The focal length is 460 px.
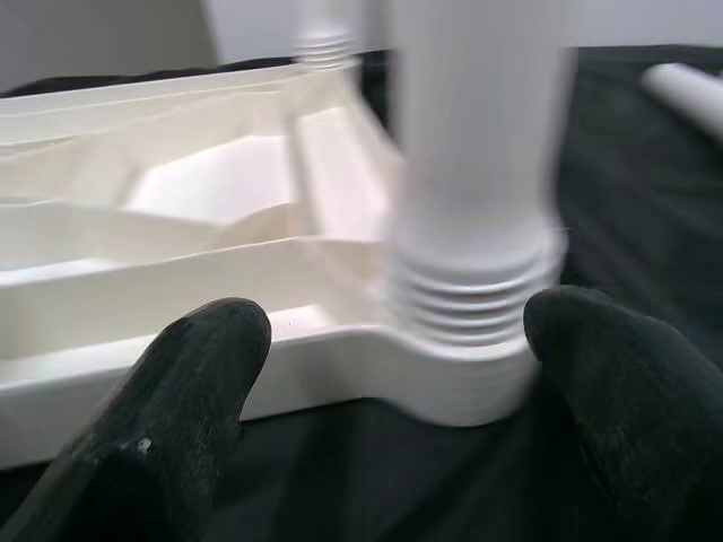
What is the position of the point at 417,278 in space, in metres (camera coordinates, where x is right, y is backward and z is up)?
(0.014, -0.115, -0.004)

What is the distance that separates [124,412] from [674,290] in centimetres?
18.1

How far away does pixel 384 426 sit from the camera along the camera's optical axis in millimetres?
133

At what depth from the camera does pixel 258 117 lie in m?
0.332

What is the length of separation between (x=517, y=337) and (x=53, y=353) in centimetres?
16.1

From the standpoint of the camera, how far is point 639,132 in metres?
0.285

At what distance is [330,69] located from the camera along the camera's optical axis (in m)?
0.330

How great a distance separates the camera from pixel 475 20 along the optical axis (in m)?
0.083

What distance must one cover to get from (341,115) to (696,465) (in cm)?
30.2

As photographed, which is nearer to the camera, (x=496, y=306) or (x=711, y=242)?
(x=496, y=306)

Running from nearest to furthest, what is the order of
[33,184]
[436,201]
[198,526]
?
[198,526] < [436,201] < [33,184]

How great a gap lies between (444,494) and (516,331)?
4.5 cm

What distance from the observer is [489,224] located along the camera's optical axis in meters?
0.105

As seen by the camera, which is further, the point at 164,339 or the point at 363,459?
the point at 363,459

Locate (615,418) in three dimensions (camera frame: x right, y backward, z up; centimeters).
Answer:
(3.9, -6.9, -2.4)

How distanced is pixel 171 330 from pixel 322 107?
0.288 m

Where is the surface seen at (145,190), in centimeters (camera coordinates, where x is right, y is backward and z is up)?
(-13.3, -28.2, 4.5)

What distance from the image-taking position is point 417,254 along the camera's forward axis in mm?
113

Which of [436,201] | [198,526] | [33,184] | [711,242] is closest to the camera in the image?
[198,526]

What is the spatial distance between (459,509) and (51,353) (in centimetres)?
15.0

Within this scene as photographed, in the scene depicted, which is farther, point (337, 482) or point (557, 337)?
point (337, 482)

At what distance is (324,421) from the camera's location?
0.135 m

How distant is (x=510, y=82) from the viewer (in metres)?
0.088
